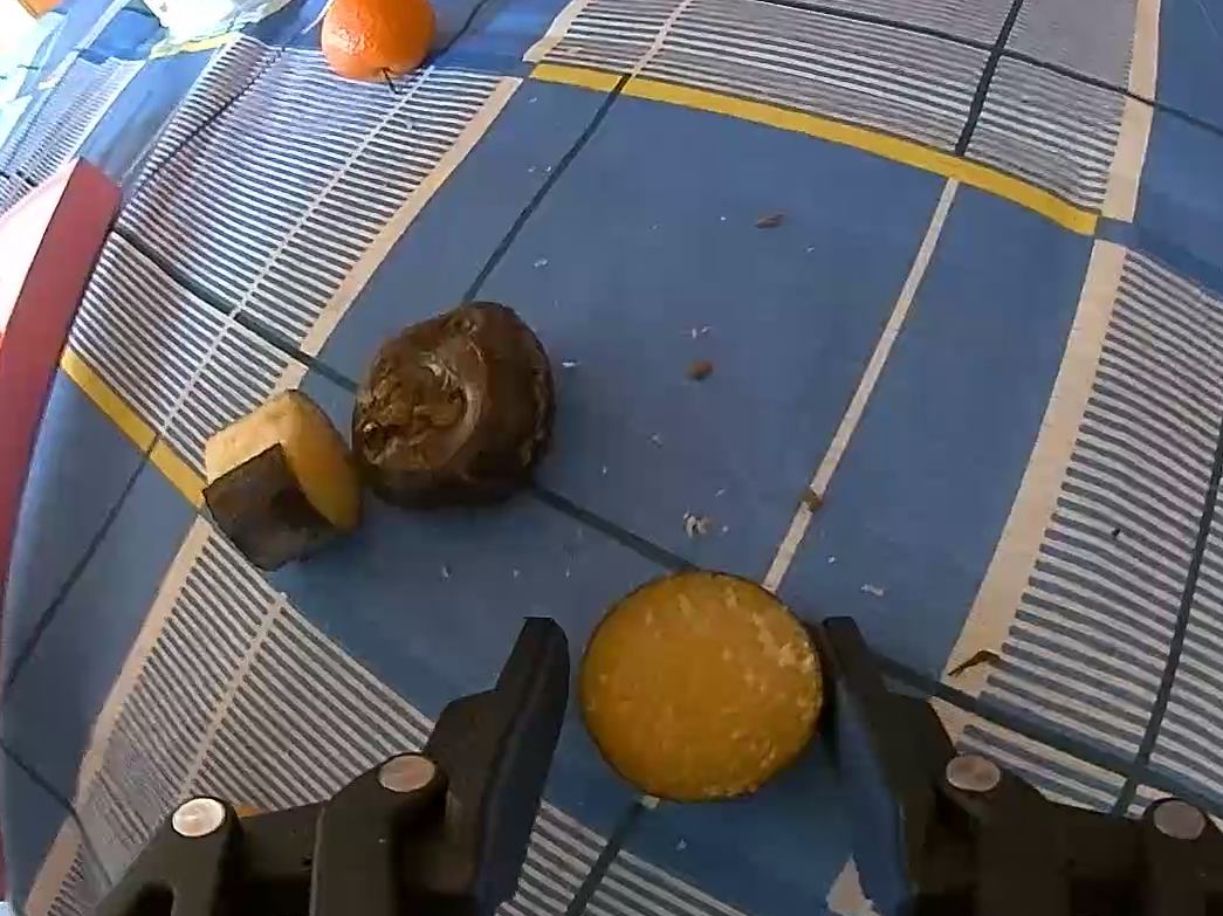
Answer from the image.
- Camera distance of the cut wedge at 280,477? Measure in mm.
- It's roughly 124 millimeters from the lens.
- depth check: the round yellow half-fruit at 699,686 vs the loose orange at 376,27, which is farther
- Looks like the loose orange.
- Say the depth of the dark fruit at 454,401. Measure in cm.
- I'd estimate 12.9 centimeters.
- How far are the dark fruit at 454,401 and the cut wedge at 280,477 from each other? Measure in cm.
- 3.9 centimeters or so.
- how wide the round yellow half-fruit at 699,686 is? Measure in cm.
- Just about 3.7 centimeters.
